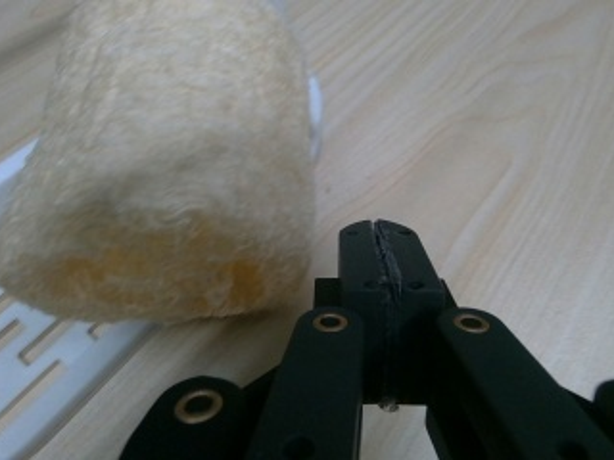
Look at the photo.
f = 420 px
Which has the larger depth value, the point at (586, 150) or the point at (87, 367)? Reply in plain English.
The more distant is the point at (586, 150).
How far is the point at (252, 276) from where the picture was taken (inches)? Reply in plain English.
Around 4.1 inches.
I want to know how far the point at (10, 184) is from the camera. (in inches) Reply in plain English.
The point at (10, 184) sits about 5.2 inches away.
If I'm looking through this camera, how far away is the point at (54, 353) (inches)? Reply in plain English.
Approximately 4.8 inches.
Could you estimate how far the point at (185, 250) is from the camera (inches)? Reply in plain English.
About 3.6 inches.
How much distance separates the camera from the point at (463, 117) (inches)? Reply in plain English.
6.4 inches, roughly.
